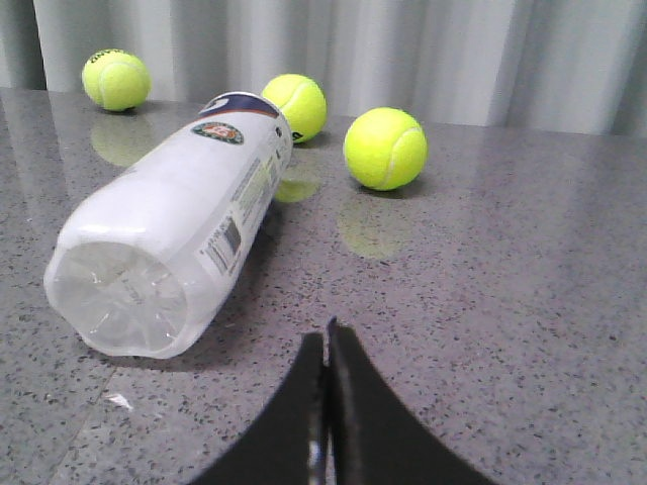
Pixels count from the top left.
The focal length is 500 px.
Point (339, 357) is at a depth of 9.7cm.
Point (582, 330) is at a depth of 26.0cm.
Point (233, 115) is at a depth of 31.4cm.
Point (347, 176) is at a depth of 43.6cm.
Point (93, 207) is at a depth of 20.1cm.
